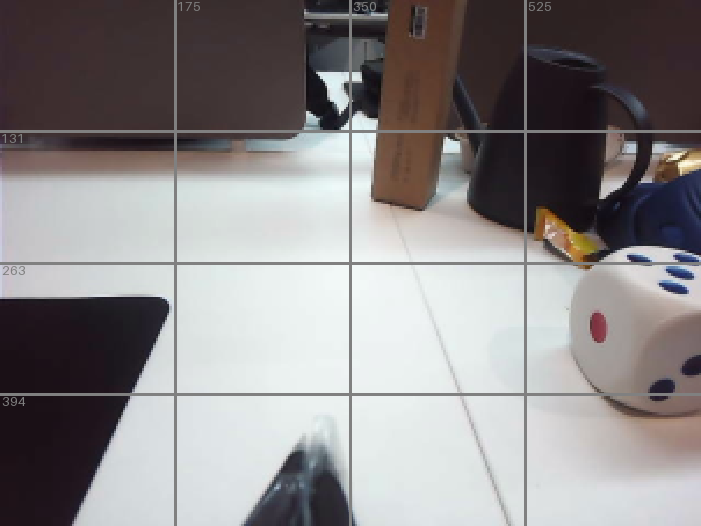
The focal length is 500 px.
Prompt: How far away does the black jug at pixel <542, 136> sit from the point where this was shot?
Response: 0.512 metres

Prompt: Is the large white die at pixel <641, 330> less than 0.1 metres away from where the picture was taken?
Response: no

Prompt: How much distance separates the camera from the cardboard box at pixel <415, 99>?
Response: 0.533 metres

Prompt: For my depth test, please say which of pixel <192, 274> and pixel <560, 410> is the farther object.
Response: pixel <192, 274>

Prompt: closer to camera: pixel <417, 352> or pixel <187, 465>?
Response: pixel <187, 465>

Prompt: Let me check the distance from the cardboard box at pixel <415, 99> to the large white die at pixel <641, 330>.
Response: 0.340 metres

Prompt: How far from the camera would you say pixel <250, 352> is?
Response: 0.350 metres

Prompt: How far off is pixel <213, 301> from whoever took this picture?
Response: 0.404 metres

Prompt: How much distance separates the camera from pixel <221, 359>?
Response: 0.342 metres

